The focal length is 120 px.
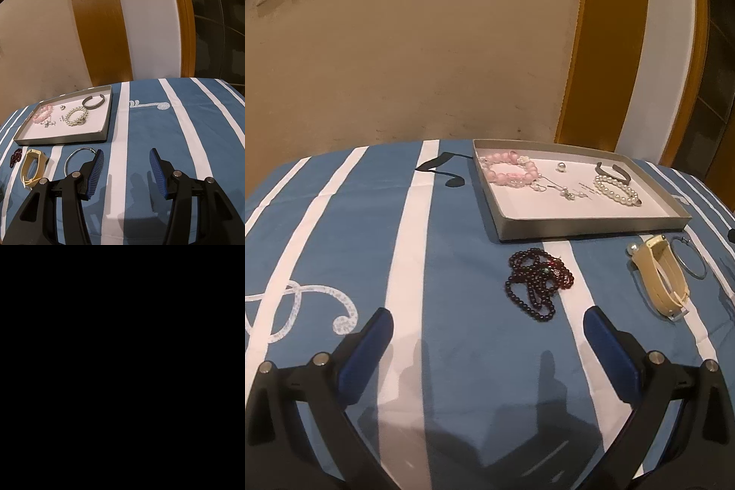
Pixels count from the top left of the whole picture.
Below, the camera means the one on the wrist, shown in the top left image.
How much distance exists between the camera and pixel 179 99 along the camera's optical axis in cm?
27.3

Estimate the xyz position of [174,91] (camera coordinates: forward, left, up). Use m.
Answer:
(0.311, -0.151, 0.093)

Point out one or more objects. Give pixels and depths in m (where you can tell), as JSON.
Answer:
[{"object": "watch", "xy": [33, 166], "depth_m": 0.188}, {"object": "hoop", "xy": [74, 160]}, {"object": "red beads", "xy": [16, 156]}, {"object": "tray", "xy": [61, 140], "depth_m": 0.212}]

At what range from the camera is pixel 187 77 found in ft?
1.30

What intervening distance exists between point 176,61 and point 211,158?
0.38 meters

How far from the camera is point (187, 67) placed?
1.214ft

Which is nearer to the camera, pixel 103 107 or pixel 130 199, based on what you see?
pixel 130 199

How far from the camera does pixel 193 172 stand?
13.6 centimetres

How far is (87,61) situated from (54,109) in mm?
210

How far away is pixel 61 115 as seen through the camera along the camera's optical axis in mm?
311

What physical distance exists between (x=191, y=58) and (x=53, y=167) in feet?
1.79

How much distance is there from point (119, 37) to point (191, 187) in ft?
1.38

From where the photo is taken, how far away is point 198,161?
14.7cm

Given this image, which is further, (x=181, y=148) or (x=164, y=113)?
(x=164, y=113)

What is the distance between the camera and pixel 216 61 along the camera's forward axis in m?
0.55

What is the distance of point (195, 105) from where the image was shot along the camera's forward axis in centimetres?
24.7

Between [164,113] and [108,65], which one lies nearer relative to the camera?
[164,113]

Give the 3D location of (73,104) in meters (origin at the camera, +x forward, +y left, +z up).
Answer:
(0.344, 0.154, 0.057)
